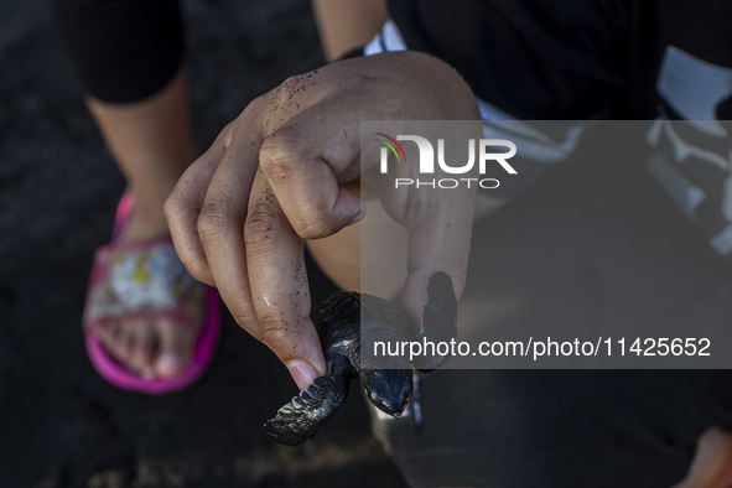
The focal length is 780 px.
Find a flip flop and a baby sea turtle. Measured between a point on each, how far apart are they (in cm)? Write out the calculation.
Flip flop: pixel (148, 300), depth ≈ 58.8 cm
Baby sea turtle: pixel (358, 361), depth ≈ 29.6 cm
Gap in the image plane ≈ 16.2 cm
Depth gap = 58.8 − 29.6 = 29.2 cm
Total distance = √(gap in the image plane² + depth gap²) = √(16.2² + 29.2²) = 33.4 cm
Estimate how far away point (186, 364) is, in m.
0.569
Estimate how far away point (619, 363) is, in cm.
39.7
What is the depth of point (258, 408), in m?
0.549
